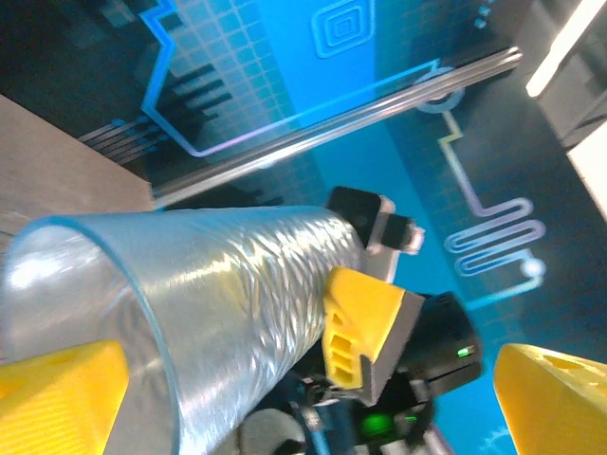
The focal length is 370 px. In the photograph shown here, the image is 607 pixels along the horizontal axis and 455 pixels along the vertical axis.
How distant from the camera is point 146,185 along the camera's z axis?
0.90m

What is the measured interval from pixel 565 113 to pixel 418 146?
8.375 ft

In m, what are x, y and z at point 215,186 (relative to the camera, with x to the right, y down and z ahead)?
(-0.227, -0.105, 0.955)

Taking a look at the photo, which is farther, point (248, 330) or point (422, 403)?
point (422, 403)

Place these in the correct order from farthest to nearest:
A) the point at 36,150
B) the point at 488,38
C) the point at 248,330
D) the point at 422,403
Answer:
the point at 488,38 > the point at 36,150 > the point at 422,403 > the point at 248,330

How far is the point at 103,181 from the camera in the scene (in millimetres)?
723

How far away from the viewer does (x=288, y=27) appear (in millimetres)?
613

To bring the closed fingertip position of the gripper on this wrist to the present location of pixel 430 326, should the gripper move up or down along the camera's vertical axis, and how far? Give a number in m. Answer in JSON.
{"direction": "down", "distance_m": 0.039}

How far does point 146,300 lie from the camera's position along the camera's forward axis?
0.265 ft

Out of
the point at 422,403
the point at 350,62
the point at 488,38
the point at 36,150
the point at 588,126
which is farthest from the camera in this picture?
the point at 588,126

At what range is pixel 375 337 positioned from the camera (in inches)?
5.90

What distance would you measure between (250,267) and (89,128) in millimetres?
700

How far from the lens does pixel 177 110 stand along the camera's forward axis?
0.71 metres

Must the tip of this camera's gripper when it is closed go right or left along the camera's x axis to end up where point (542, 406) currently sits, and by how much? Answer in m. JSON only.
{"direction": "right", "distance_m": 0.048}

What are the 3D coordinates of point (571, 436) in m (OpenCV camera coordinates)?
(0.049, 0.039, 0.067)

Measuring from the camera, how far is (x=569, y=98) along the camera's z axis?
8.749 ft

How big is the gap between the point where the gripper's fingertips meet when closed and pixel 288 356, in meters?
0.04

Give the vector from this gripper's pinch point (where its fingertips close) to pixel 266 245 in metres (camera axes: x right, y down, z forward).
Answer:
(-0.014, -0.028, 0.038)

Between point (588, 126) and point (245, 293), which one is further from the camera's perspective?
point (588, 126)

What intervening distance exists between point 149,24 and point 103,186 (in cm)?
33.3

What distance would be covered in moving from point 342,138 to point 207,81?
0.37 meters

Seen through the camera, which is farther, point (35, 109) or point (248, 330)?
point (35, 109)

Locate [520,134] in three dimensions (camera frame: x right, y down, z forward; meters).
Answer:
(0.490, -0.210, 0.828)

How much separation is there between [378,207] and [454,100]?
2.507 ft

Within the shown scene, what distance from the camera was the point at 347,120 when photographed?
35.23 inches

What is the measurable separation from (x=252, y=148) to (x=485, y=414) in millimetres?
769

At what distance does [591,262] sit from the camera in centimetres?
74.0
